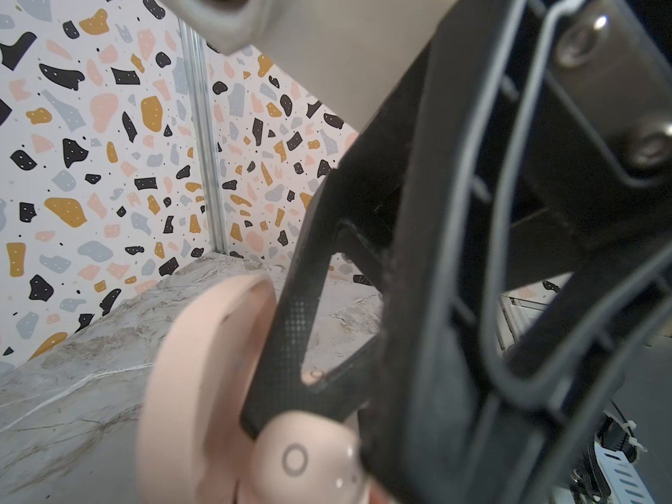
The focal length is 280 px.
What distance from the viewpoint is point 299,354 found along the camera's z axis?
0.219 feet

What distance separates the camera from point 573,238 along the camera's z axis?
63 millimetres

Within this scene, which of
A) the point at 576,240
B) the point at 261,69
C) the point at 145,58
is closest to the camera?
the point at 576,240

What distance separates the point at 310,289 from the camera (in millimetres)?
76

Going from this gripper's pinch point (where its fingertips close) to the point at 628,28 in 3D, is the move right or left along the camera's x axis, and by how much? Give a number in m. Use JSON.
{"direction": "right", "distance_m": 0.049}

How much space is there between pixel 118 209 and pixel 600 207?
2.317 ft

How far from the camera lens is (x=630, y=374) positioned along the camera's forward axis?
19.05 inches

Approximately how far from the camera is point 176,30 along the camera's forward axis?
0.626m

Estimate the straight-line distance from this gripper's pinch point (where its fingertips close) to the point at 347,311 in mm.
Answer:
508

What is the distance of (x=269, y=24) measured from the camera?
0.090m

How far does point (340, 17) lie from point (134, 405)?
0.478 m

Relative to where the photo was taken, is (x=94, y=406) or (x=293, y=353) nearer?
(x=293, y=353)

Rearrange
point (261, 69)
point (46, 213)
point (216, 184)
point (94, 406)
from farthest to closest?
point (216, 184), point (261, 69), point (46, 213), point (94, 406)

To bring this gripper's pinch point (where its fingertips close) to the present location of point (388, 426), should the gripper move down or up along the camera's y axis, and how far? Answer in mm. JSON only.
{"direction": "up", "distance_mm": 42}

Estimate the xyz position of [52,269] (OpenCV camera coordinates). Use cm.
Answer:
(-47.8, 2.7, 46.8)

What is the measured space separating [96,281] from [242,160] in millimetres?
410

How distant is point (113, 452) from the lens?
1.045 feet

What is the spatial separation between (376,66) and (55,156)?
23.29 inches

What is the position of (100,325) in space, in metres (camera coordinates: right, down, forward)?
(-0.435, 0.127, 0.510)

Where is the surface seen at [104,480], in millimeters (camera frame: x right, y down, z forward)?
(-254, 234, 294)

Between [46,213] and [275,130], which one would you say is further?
[275,130]

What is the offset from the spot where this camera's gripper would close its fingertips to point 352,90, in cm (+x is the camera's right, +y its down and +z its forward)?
(0.7, -10.9, 1.2)

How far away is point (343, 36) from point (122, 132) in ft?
2.087

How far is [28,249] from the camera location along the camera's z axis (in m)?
0.437

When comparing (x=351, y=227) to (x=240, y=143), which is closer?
(x=351, y=227)

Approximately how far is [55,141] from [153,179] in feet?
0.595

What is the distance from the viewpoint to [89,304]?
53.1cm
